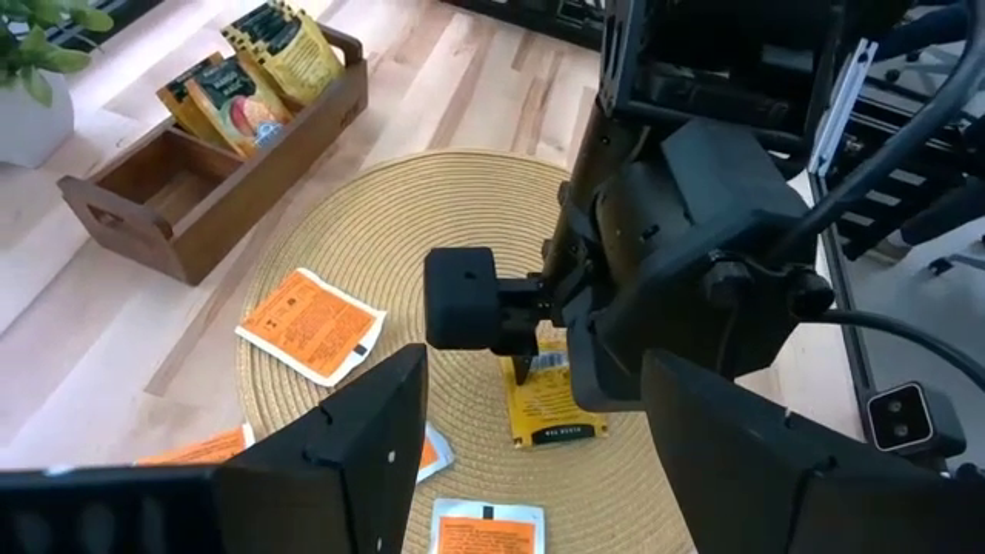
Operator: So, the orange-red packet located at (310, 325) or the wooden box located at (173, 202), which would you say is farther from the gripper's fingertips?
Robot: wooden box
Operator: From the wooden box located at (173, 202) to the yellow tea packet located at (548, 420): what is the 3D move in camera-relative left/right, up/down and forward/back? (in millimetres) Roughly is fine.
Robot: 278 to the right, 152 down and 42 back
